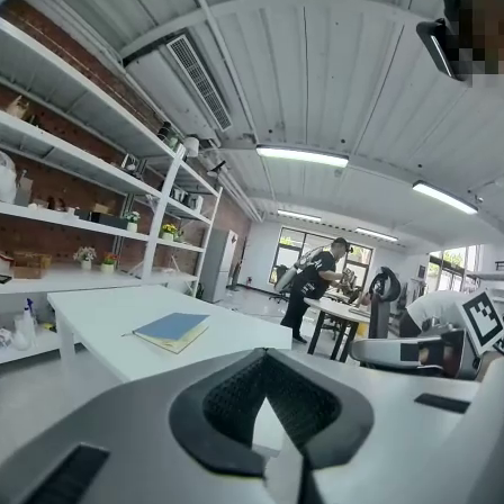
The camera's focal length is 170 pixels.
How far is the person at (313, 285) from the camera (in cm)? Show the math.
Actual size ≈ 42.8 cm
Edges: (295, 275), (325, 292)
Apparent size = sqrt((325 - 295)^2 + (292 - 275)^2) = 34 px
Depth = focal length * actual size / apparent size = 170 * 42.8 / 34 = 214.0 cm
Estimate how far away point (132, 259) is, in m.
1.88
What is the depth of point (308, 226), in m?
5.19
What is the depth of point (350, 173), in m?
2.53
